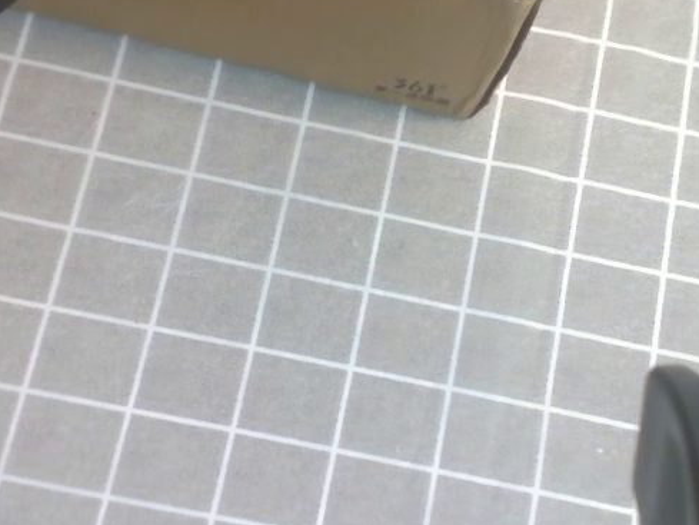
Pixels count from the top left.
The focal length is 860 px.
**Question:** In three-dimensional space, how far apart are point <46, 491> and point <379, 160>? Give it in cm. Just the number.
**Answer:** 22.3

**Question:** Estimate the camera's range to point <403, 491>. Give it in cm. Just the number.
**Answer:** 40.3

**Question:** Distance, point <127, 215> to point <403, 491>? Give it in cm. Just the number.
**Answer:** 18.9

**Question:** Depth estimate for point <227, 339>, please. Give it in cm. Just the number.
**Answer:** 41.5

